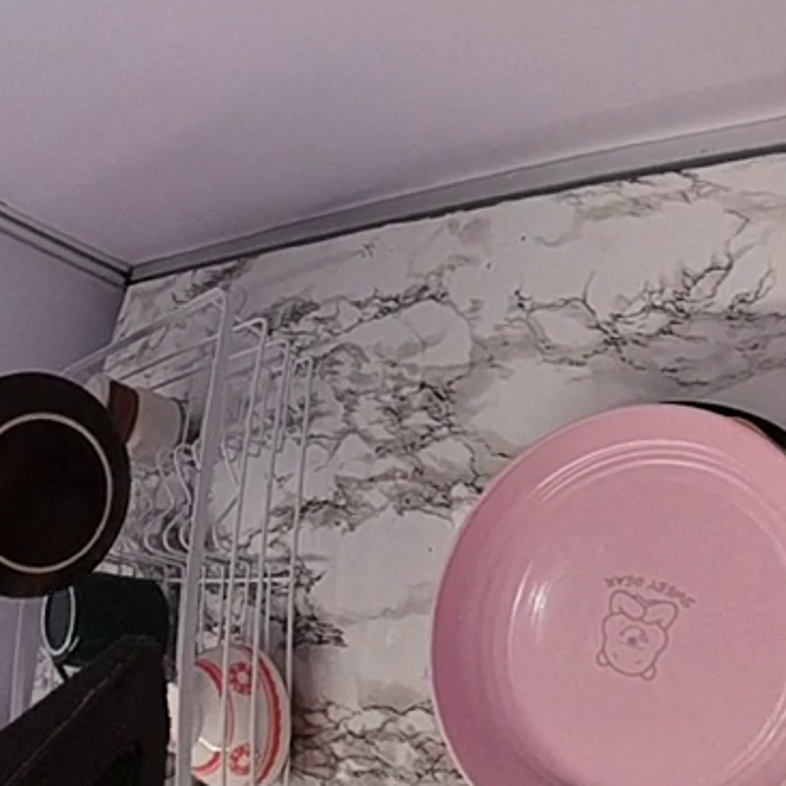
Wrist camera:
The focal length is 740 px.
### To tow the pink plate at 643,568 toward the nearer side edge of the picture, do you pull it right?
Yes.

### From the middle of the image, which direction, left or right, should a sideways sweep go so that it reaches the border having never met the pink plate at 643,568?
Left.

